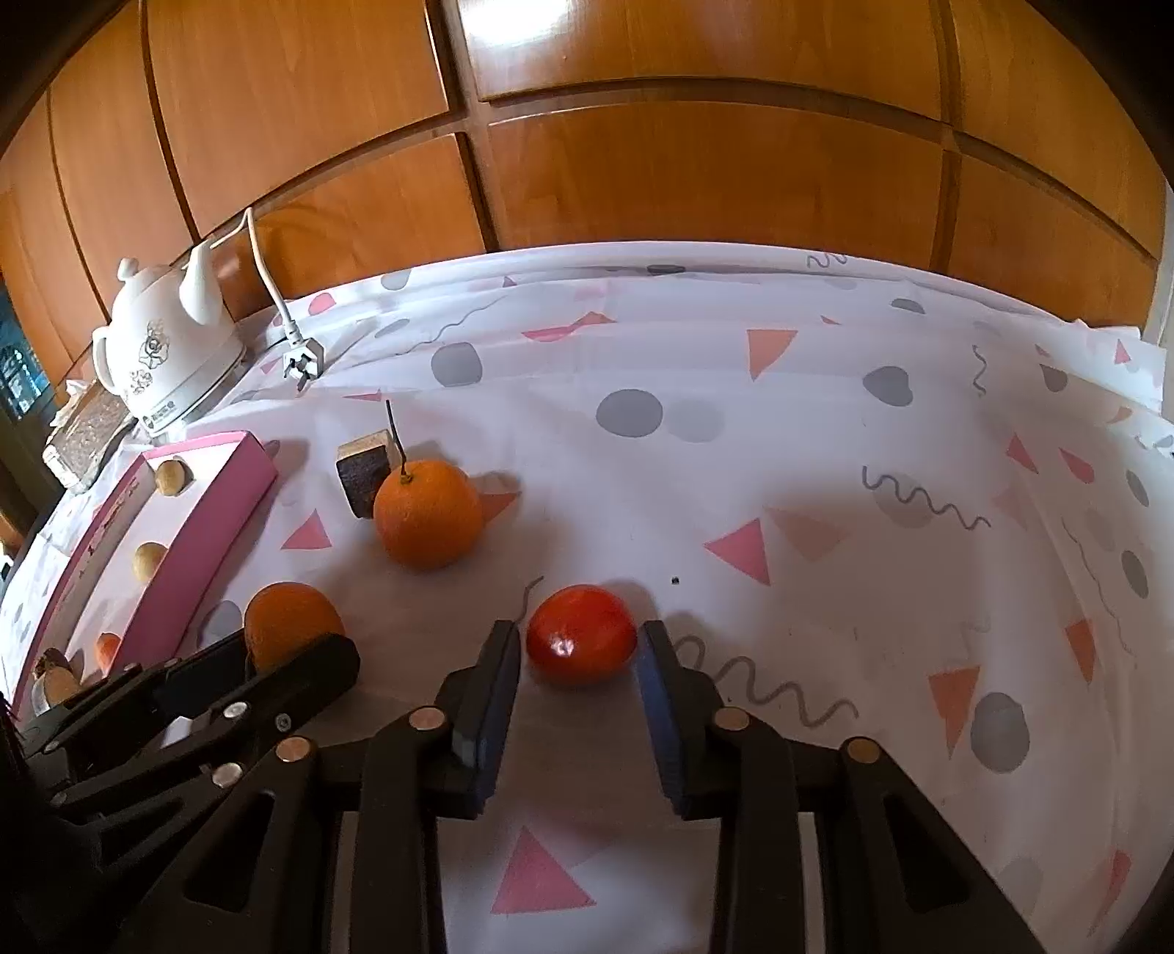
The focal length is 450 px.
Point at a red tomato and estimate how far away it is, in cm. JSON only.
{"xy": [580, 637], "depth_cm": 11.6}
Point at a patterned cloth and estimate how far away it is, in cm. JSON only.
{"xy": [886, 498], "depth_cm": 15.4}
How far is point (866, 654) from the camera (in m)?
0.116
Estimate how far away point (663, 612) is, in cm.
13.9
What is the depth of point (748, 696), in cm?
11.6
